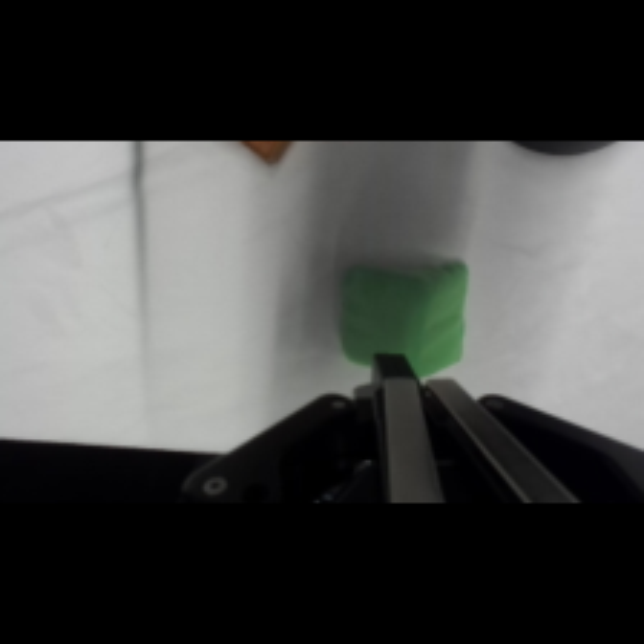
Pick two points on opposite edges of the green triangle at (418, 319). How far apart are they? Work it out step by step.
Physical size ≈ 9.5 cm
Endpoints: (340, 319), (464, 319)
Apparent size = 464 − 340 = 124 px
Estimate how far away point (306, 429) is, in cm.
9.8
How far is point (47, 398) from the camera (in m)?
0.298
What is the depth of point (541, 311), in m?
0.297
